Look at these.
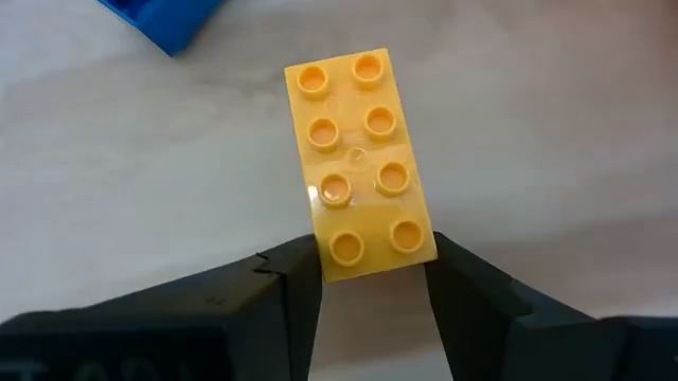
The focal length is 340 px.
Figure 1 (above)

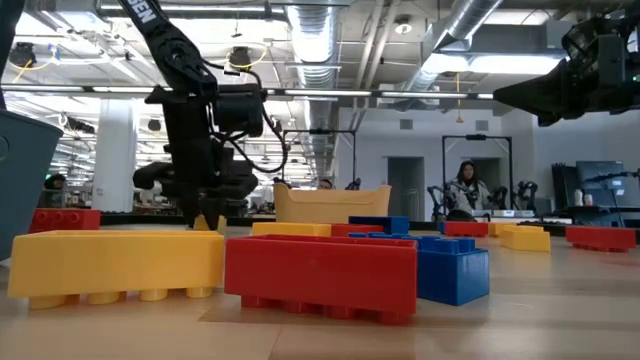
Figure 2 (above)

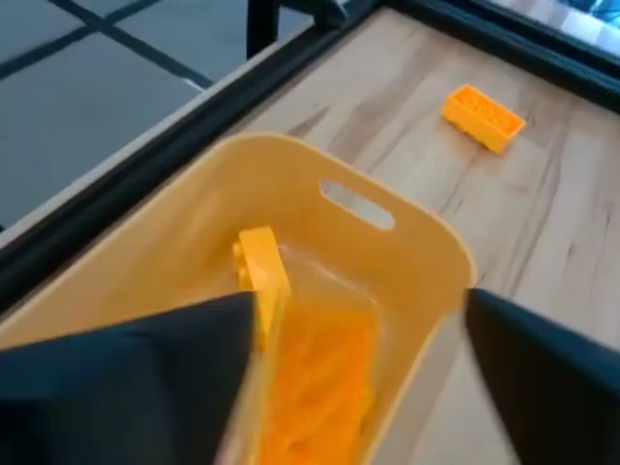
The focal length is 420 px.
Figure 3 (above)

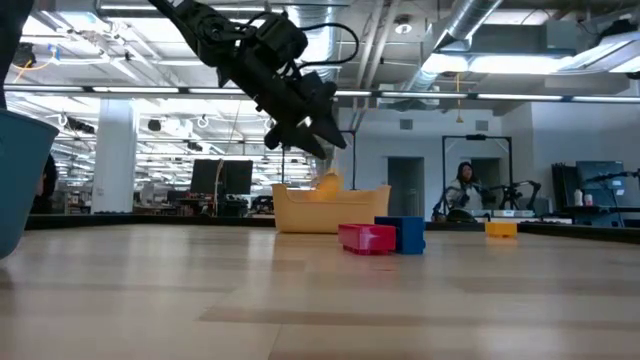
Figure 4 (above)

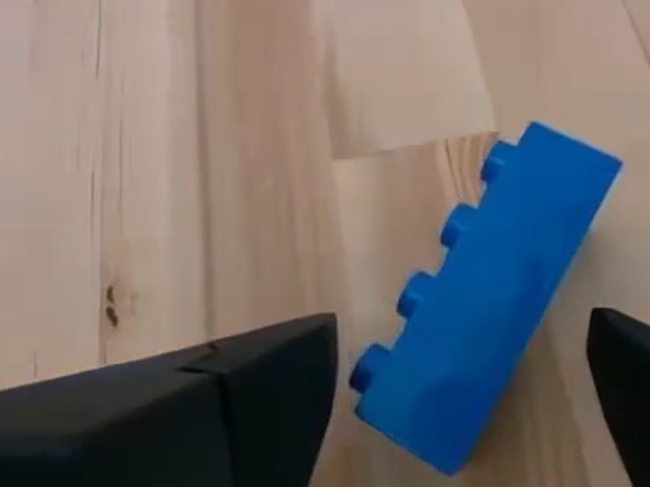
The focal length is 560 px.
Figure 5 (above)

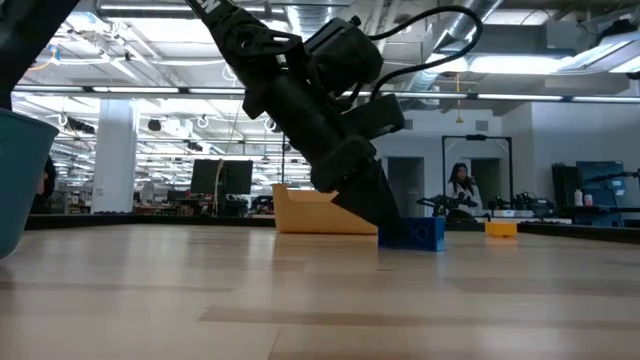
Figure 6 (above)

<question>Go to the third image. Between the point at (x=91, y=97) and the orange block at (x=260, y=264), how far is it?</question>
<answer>1.549 m.</answer>
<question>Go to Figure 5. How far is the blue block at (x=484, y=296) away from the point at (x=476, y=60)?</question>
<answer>0.074 m.</answer>
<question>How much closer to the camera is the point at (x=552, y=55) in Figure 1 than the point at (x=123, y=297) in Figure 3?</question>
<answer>0.039 m.</answer>
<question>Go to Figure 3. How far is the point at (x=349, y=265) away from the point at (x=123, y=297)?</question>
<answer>0.126 m.</answer>
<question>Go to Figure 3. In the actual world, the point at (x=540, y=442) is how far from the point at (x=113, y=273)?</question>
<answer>0.168 m.</answer>
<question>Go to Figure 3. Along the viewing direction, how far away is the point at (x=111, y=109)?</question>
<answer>1.478 m.</answer>
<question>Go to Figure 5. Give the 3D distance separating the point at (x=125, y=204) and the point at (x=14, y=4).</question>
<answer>0.085 m.</answer>
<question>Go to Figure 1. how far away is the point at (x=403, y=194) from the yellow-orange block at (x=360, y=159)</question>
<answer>0.015 m.</answer>
